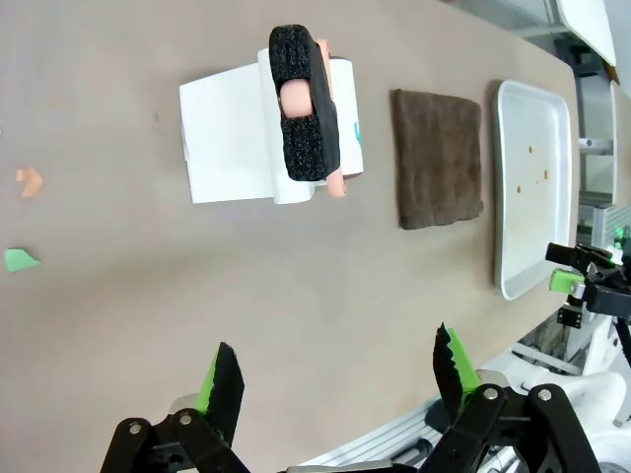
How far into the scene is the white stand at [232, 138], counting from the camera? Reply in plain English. Looks like 0.257 meters.
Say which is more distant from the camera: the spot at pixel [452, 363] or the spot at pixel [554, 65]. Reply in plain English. The spot at pixel [554, 65] is more distant.
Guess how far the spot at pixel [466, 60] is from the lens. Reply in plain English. 0.431 meters or so.
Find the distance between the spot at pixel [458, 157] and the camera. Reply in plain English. Somewhere near 0.439 meters.
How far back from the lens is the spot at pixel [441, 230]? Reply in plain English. Its depth is about 0.460 meters.
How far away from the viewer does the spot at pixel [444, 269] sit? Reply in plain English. Estimated at 0.478 meters.
